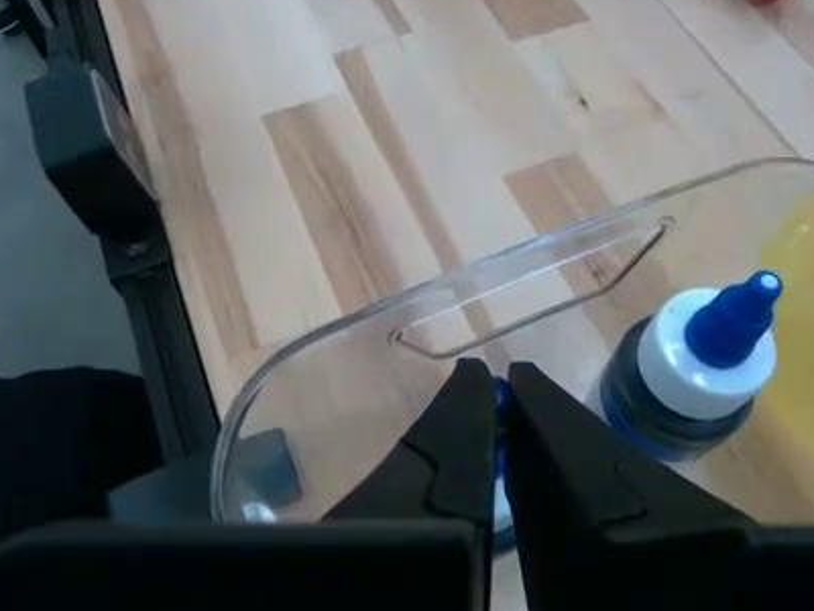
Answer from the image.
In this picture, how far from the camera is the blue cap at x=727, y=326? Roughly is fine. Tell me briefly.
Looks like 13 centimetres.
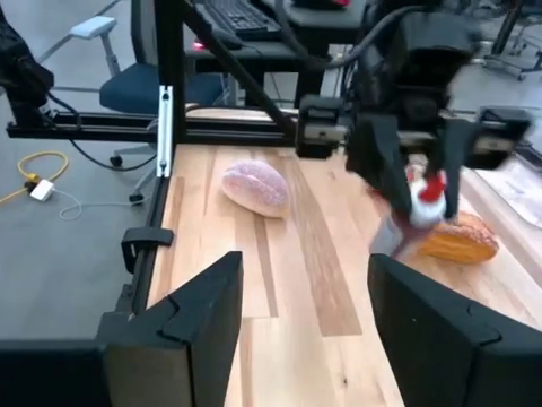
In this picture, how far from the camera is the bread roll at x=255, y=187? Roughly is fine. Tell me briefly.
Looks like 51 centimetres.
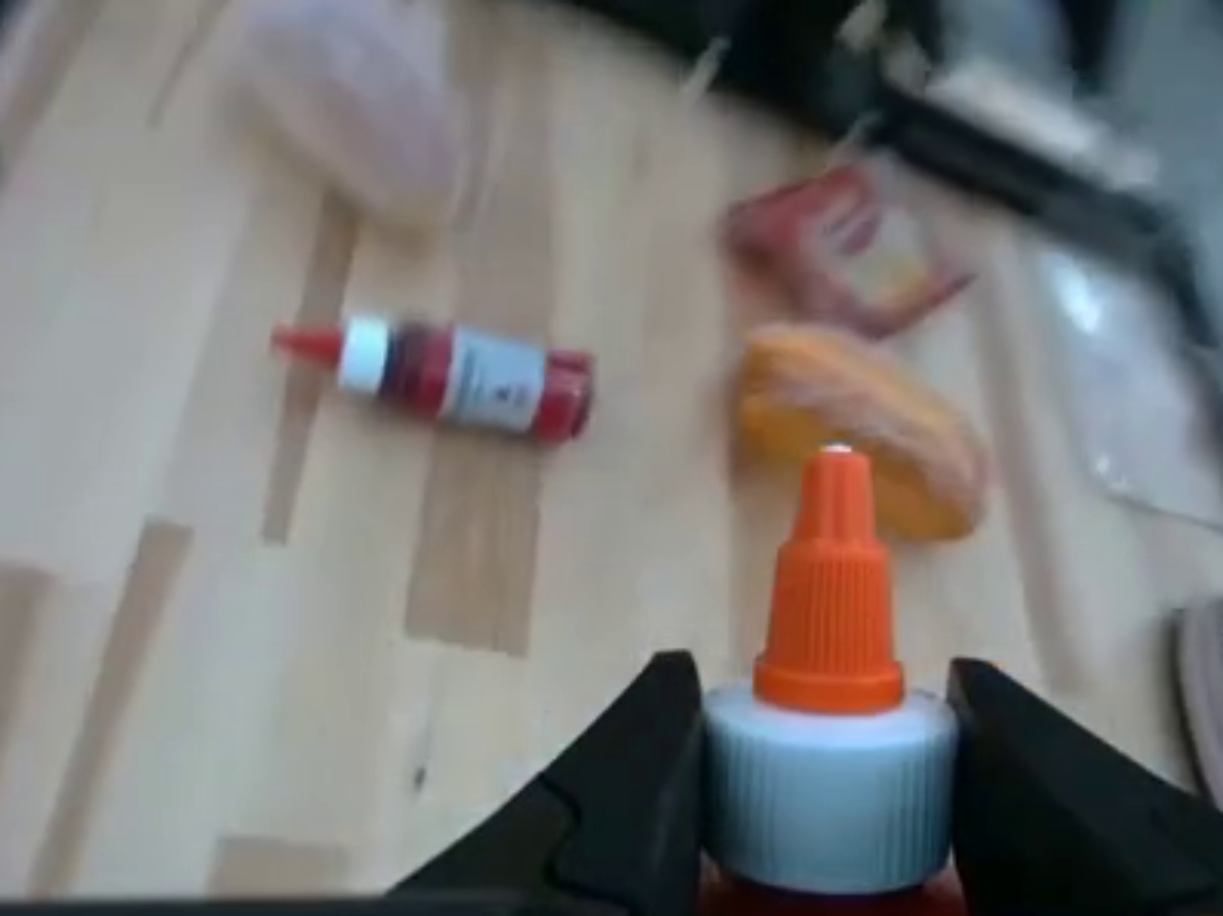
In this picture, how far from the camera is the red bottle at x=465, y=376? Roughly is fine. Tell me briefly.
Looks like 38 centimetres.
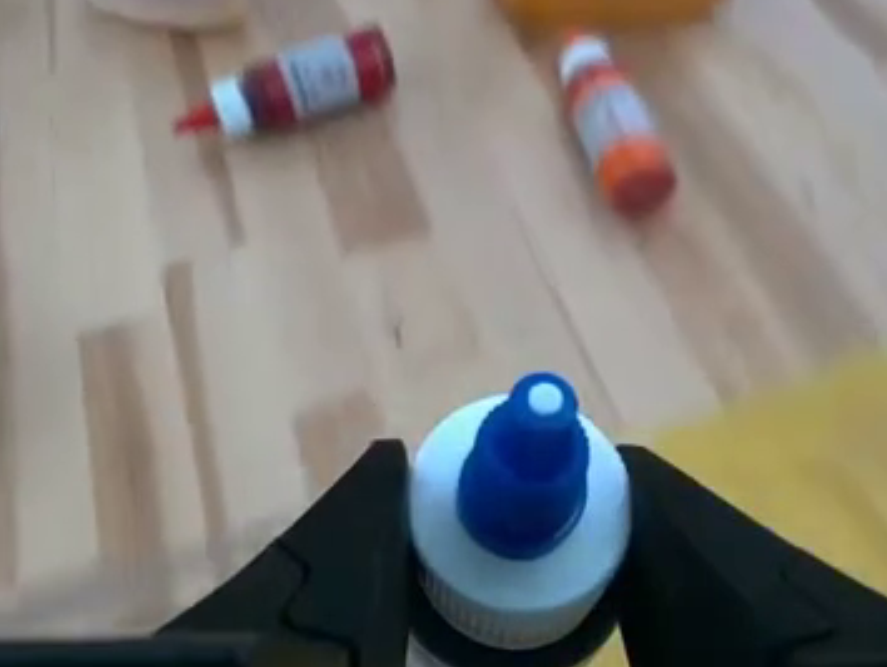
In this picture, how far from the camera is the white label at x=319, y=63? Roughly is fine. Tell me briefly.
Looks like 42 centimetres.
